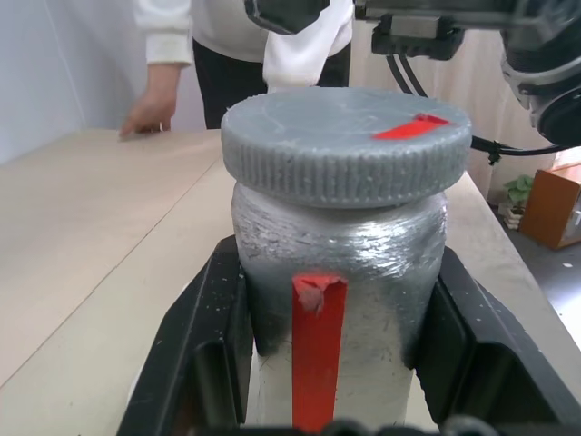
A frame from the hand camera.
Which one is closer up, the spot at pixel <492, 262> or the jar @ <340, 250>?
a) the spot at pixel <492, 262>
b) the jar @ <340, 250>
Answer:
b
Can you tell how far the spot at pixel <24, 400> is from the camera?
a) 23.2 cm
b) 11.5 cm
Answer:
a
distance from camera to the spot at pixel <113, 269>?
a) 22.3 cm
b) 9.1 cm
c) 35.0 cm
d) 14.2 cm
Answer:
c
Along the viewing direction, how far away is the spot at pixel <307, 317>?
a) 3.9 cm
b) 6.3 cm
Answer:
b
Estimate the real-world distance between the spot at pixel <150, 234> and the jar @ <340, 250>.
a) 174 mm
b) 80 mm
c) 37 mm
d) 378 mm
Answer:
d
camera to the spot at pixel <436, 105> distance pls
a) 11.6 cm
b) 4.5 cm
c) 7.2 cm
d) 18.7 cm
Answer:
c
